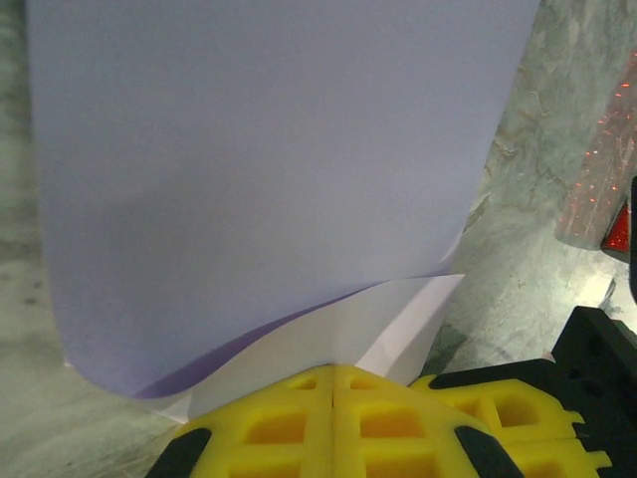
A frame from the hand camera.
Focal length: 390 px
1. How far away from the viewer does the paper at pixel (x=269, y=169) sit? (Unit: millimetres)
61
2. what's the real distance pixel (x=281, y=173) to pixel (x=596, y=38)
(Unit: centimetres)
15.4
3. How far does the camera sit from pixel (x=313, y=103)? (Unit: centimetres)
6.3
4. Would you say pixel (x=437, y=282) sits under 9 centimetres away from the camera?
no
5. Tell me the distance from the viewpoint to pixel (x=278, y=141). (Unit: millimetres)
61
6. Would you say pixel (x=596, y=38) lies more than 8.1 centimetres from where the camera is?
yes
